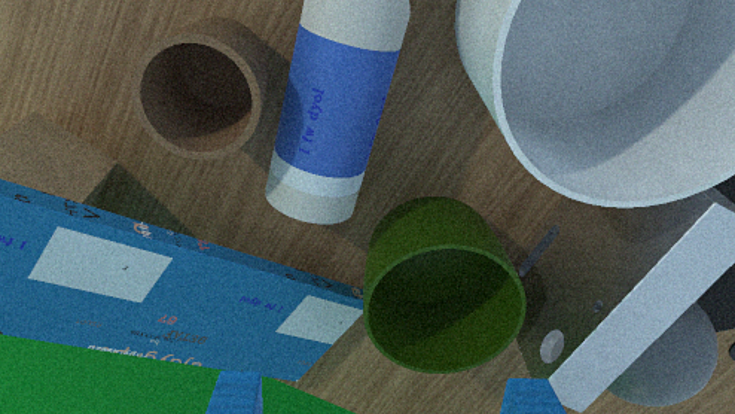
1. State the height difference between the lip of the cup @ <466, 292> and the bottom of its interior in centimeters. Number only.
5.4
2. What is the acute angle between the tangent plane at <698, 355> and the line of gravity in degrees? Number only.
55
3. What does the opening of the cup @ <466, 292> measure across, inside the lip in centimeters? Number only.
7.4
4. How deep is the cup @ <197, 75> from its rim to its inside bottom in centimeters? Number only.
5.2
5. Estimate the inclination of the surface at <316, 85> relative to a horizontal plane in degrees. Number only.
26
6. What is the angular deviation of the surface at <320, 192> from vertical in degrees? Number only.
82
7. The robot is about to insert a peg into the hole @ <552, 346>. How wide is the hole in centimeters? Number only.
1.6
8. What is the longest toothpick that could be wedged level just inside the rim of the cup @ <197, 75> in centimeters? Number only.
4.6
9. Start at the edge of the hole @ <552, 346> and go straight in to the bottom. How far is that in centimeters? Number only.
0.6
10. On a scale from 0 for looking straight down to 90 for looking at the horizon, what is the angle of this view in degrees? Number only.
28
